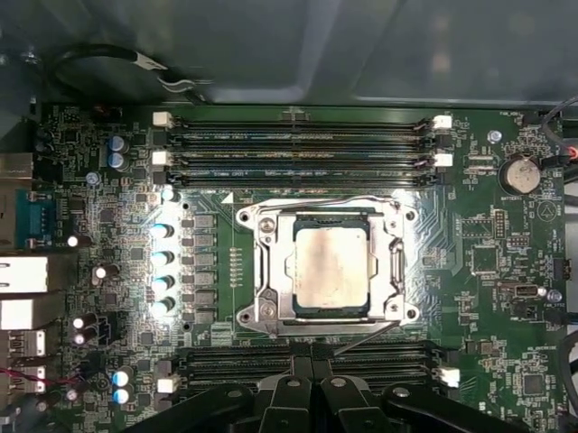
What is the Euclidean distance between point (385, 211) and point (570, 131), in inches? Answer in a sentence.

The direct distance between point (385, 211) and point (570, 131) works out to 5.7 inches.

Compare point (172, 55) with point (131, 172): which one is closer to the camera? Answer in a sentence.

Comparing how far point (172, 55) and point (131, 172) are from the camera, the nearer is point (172, 55).

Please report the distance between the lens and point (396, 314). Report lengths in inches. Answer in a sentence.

The estimated depth of point (396, 314) from the camera is 7.9 inches.

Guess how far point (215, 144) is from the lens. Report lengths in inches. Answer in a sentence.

Point (215, 144) has a depth from the camera of 7.9 inches.

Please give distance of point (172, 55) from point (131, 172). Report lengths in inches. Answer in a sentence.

A straight line from point (172, 55) to point (131, 172) would be 2.9 inches long.

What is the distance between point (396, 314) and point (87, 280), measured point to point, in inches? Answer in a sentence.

Point (396, 314) and point (87, 280) are 6.8 inches apart.

